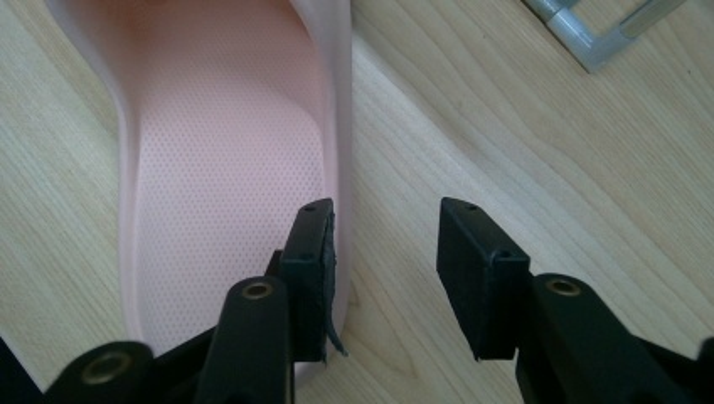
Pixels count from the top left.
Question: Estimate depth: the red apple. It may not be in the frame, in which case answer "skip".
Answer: skip

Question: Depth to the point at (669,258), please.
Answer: About 0.178 meters

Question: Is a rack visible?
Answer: Yep

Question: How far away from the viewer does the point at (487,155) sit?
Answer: About 0.179 meters

